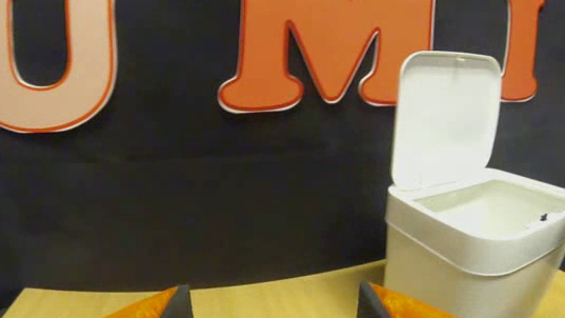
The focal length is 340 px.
farther from lens, pixel column 233, row 153 or pixel column 423, row 93: pixel column 233, row 153
measured depth of pixel column 105, row 174: 42.2 centimetres
lens-to-pixel column 40, row 11 distance: 32.0 centimetres
